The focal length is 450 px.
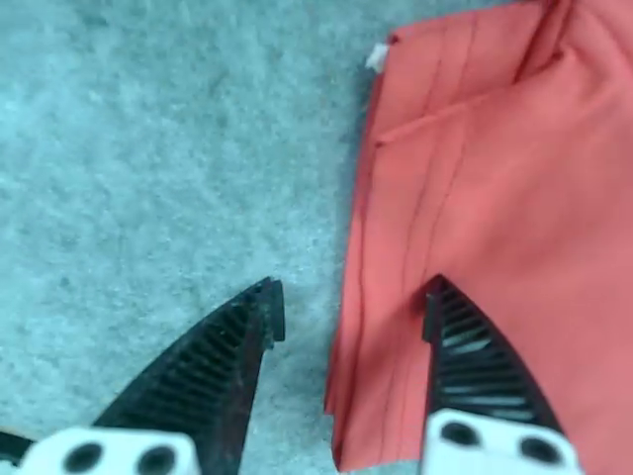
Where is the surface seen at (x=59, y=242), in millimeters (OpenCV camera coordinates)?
(-63, 3, 114)

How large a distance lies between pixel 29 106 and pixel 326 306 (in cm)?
8.5

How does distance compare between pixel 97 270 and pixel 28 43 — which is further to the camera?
pixel 97 270

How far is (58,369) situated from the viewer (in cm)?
13.1

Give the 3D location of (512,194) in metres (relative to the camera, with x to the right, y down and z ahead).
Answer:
(0.051, -0.009, 0.112)

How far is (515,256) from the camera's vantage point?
0.119 meters

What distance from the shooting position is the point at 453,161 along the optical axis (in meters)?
0.107

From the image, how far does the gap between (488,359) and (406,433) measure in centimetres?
5.8

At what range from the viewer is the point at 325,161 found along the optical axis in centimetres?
10.5

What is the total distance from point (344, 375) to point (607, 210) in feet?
0.266

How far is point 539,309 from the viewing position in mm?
124

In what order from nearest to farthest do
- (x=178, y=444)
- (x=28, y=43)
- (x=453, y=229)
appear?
1. (x=178, y=444)
2. (x=28, y=43)
3. (x=453, y=229)

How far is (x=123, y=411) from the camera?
83mm

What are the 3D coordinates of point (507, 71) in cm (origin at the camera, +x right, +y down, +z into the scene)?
(4.3, -3.5, 9.8)

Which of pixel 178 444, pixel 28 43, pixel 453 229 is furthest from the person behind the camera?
pixel 453 229

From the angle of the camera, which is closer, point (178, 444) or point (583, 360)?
point (178, 444)

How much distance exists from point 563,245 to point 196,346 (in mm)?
95

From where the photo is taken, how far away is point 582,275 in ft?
0.395

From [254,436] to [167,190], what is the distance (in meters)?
0.085

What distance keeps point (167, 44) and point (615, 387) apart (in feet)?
0.501

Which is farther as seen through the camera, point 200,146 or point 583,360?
point 583,360

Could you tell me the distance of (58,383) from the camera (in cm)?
13.3

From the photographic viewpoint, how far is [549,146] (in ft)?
0.350
